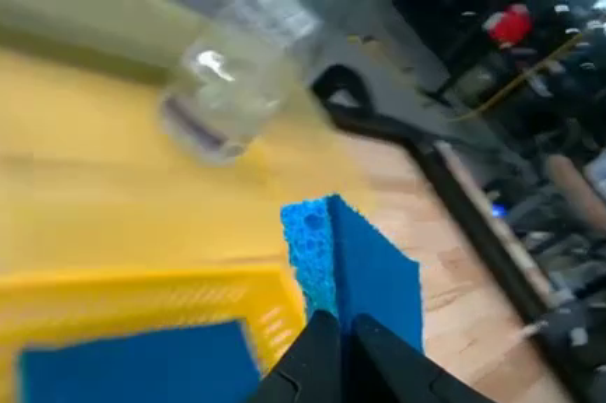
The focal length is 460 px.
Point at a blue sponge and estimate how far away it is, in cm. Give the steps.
Pixel: (170, 377)
Endpoints: (22, 395), (257, 369)
Span in the image = sqrt((257 - 22)^2 + (395 - 369)^2) = 236 px
Actual span ≈ 9.1 cm
Depth = focal length * actual span / span in the image = 460 * 9.1 / 236 = 17.7 cm
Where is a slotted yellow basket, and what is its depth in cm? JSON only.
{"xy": [52, 309], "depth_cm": 17.3}
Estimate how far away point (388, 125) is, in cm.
62.2
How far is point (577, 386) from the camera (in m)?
0.52
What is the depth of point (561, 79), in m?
3.78
